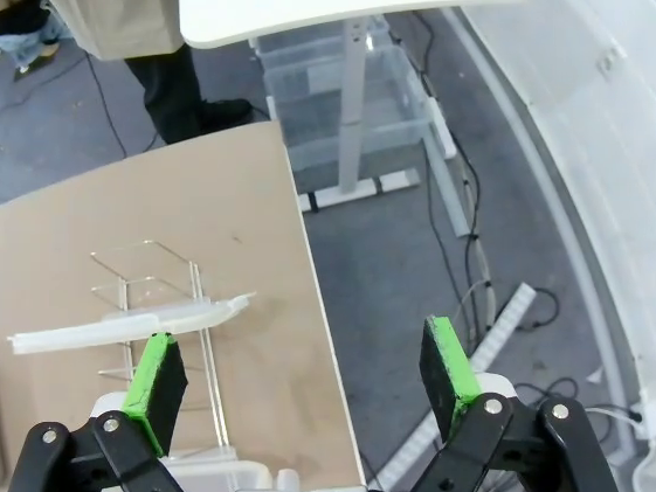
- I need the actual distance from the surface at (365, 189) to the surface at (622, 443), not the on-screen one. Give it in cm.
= 128.3
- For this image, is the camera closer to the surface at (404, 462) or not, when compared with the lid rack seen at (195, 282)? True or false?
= false
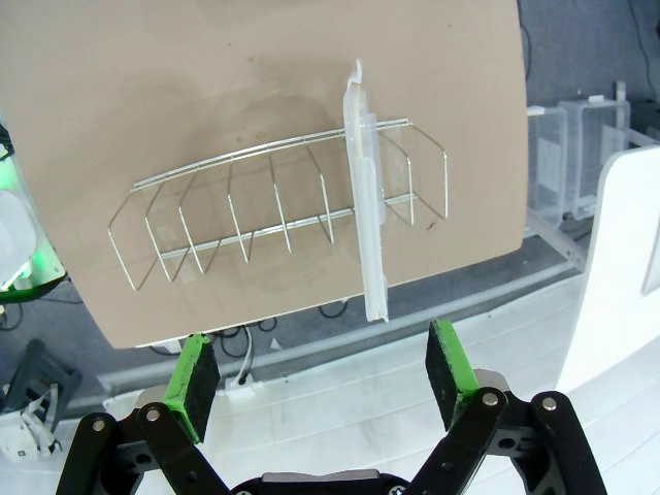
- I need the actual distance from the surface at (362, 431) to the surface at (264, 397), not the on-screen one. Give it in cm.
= 47.5
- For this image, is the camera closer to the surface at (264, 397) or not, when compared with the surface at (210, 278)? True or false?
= false
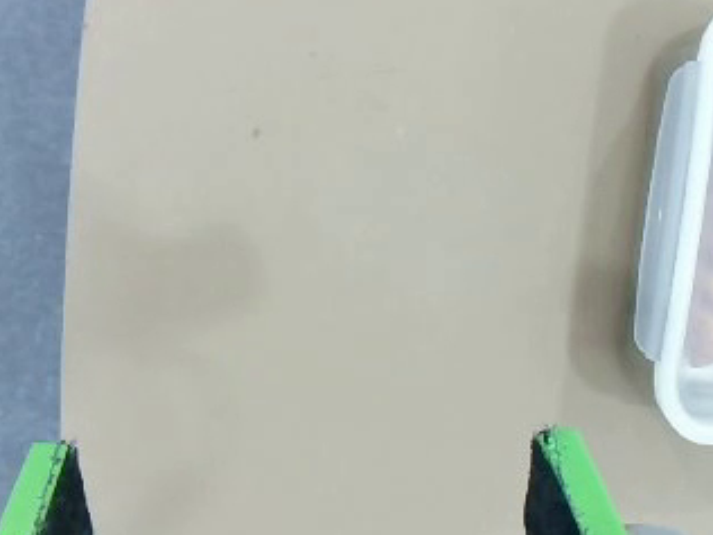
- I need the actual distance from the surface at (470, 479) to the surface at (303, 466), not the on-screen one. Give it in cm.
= 8.0
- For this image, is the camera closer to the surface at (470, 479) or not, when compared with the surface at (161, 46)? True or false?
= false
